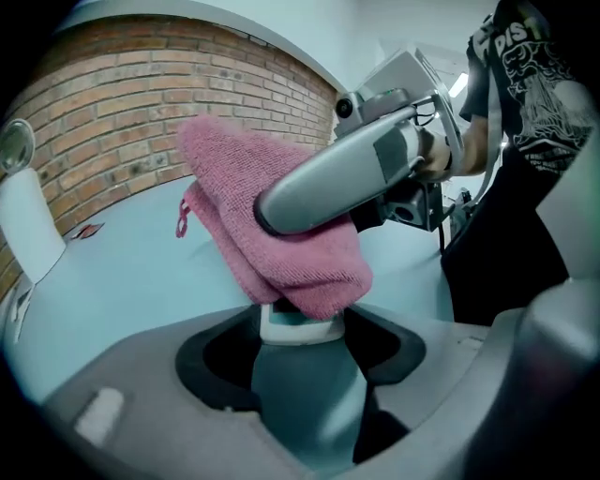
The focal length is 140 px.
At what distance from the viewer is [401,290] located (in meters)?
0.128

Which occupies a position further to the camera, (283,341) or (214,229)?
(214,229)

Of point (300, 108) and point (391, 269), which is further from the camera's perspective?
point (300, 108)

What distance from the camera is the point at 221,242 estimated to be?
0.269 ft

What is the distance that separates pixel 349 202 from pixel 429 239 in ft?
0.868

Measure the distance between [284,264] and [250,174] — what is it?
5.3cm

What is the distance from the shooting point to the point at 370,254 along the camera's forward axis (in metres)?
0.173

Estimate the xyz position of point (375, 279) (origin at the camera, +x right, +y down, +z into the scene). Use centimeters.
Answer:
(7.8, 4.8, 13.9)

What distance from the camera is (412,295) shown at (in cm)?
12.2

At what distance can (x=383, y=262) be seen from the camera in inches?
6.36

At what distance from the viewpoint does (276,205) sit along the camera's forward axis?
0.066 metres

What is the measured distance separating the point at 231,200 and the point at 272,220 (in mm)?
25

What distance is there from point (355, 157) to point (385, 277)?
0.134 metres

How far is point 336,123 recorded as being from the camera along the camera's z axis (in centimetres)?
117.2

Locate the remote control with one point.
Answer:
(294, 322)

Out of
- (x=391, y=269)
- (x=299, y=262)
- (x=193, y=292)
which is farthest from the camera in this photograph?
(x=391, y=269)

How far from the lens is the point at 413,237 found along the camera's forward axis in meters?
0.217

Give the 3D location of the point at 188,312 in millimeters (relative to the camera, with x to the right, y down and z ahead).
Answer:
(-96, 65, 91)
